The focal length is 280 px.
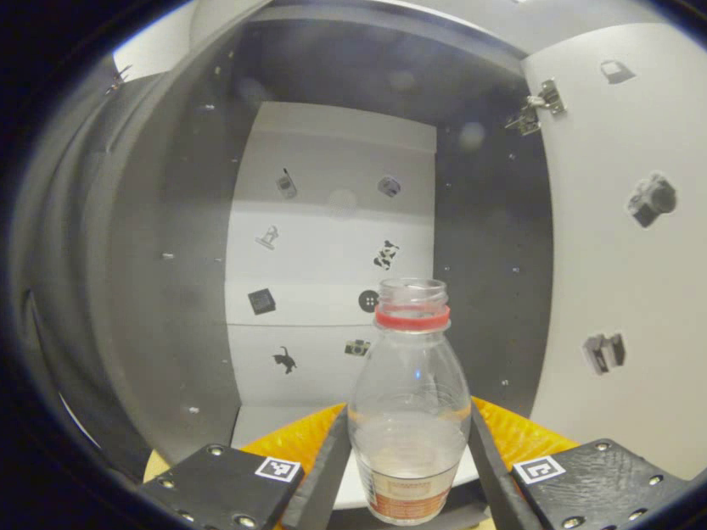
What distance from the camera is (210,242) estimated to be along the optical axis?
1.092 ft

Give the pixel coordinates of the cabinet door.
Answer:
(675, 256)

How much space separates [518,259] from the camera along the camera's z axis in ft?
0.903

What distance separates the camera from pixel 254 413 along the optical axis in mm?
390

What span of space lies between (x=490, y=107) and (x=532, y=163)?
0.158 m

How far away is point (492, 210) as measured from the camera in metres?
0.326

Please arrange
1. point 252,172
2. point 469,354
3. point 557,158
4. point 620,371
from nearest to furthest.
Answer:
point 620,371
point 557,158
point 469,354
point 252,172

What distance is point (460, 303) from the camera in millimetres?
396

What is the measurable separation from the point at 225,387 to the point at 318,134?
51.8cm

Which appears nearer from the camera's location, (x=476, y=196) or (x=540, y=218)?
(x=540, y=218)

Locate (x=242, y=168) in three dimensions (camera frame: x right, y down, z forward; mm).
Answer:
(-209, -194, 434)

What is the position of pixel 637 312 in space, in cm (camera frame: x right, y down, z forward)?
(21.0, 4.2, 11.5)

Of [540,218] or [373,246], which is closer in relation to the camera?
[540,218]

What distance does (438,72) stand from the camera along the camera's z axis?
0.285 metres

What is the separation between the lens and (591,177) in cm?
16.2

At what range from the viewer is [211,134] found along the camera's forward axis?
0.836 feet

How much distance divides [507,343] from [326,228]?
1.134ft

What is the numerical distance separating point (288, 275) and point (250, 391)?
0.252 meters
